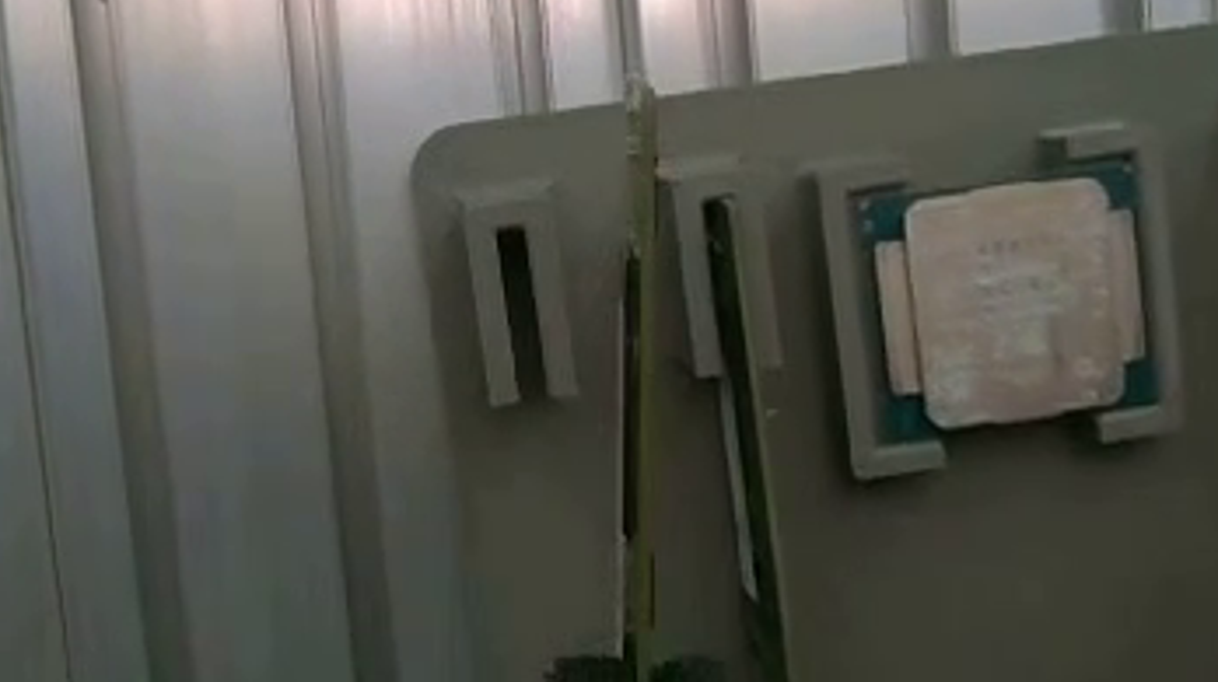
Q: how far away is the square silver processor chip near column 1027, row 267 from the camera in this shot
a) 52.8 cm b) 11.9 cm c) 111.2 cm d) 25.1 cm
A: d
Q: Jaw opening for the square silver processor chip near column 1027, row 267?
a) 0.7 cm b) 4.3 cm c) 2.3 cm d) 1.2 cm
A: b
